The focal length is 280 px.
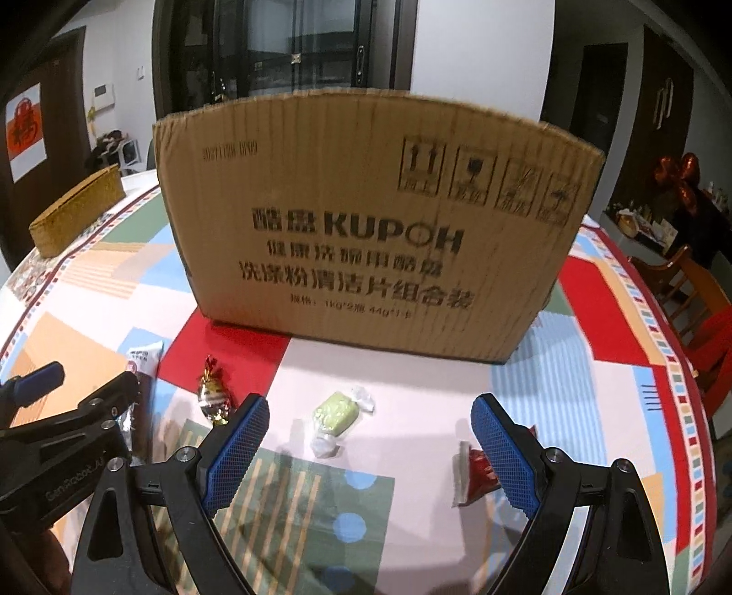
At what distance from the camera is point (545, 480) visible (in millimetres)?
61

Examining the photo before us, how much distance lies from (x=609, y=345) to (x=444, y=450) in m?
0.209

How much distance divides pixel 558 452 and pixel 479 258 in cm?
9.3

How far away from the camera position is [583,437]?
0.477 feet

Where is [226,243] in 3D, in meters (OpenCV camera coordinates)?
(-0.081, -0.041, 0.141)

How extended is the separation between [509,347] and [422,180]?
4.84 inches

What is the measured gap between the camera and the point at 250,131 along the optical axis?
0.096 metres

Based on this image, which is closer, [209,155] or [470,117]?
[470,117]

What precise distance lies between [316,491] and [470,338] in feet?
0.419

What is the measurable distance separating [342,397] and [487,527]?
11.6cm

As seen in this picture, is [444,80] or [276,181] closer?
[276,181]

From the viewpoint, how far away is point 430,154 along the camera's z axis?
0.097m

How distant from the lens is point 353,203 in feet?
0.387

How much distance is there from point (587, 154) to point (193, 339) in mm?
272

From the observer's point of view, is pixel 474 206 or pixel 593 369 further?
pixel 593 369

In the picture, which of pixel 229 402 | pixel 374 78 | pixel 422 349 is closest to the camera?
pixel 229 402

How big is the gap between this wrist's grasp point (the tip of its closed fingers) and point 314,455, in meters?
0.054

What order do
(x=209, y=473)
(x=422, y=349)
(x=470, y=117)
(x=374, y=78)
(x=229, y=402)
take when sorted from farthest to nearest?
(x=374, y=78) > (x=422, y=349) > (x=229, y=402) > (x=470, y=117) > (x=209, y=473)

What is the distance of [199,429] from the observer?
0.469ft

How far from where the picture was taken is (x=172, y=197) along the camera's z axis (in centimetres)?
12.2

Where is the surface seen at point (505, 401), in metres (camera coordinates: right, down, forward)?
(0.091, 0.058, 0.169)

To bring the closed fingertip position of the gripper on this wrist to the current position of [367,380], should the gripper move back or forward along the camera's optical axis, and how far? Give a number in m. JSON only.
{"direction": "forward", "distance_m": 0.049}

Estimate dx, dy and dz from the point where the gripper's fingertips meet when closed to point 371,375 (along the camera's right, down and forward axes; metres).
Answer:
(0.000, 0.003, 0.052)

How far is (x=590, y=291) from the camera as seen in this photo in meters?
0.262

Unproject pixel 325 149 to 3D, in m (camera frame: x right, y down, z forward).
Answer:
(-0.018, -0.068, 0.101)

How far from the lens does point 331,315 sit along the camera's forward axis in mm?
171

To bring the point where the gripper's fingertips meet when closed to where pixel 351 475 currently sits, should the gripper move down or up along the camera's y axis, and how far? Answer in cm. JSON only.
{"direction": "down", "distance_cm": 5.0}
